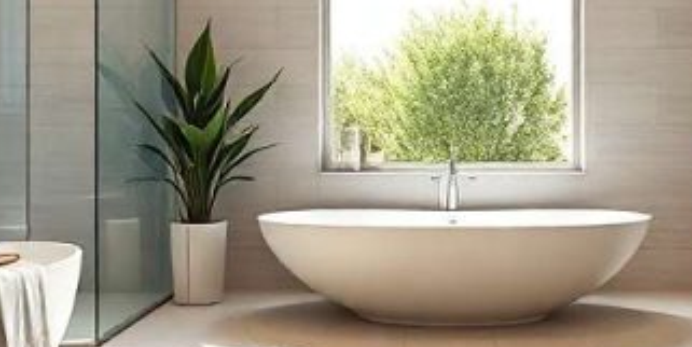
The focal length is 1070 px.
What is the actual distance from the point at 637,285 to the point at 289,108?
6.91 ft

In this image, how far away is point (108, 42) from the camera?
459cm

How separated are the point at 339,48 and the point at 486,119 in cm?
97

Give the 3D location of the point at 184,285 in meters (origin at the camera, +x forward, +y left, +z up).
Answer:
(5.40, 0.80, -0.55)

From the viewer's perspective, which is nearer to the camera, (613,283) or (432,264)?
(432,264)

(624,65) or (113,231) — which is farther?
(624,65)

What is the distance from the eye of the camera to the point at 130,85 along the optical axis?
16.1ft

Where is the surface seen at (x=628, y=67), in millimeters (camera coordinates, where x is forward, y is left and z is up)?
(5709, -1534, 573)

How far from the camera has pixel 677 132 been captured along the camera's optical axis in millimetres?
5701

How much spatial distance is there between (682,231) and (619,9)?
4.10ft

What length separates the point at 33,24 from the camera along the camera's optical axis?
13.9ft

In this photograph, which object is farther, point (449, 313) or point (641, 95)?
point (641, 95)

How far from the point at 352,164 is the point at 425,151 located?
0.59 m

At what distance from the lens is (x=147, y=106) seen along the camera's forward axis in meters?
5.18

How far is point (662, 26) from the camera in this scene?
5.69m

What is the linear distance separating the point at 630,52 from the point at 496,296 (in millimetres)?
1875

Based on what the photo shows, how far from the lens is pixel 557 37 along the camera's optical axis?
596 cm

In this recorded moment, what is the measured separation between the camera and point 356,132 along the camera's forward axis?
19.2ft

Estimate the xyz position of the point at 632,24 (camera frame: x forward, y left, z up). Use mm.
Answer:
(5706, -1559, 807)

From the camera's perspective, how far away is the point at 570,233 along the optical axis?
449 centimetres

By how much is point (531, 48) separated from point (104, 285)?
9.17 ft
